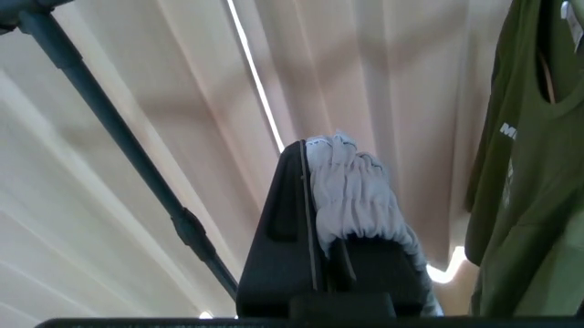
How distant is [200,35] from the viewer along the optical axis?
52.0cm

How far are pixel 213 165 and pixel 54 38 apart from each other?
461 millimetres

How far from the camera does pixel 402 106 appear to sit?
2.206 ft

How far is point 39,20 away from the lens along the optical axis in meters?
0.236

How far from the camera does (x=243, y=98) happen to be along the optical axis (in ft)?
1.901

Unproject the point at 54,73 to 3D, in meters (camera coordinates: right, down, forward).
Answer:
(-0.394, -0.156, 0.510)

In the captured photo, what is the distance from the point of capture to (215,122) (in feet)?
2.169

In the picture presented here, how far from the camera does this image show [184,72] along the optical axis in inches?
22.73

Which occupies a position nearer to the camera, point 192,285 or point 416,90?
point 416,90

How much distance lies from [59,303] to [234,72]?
3.236 ft

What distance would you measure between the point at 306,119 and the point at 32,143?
0.569 metres

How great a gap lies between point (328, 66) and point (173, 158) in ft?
1.190

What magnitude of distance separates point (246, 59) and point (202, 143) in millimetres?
220

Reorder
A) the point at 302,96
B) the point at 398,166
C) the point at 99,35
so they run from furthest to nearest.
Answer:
1. the point at 398,166
2. the point at 302,96
3. the point at 99,35

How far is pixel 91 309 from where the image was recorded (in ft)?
3.337

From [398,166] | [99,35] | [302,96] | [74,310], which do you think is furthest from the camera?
[74,310]

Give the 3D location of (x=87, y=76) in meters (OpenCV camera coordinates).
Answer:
(-0.176, -0.078, 0.265)

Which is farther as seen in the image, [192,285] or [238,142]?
[192,285]

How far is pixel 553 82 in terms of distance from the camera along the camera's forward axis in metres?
0.299

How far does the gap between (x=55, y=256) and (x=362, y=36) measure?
3.104 ft

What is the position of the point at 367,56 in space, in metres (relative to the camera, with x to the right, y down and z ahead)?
(0.148, -0.197, 0.545)

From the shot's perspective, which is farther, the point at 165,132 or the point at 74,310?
the point at 74,310

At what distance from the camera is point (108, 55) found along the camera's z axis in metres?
0.481
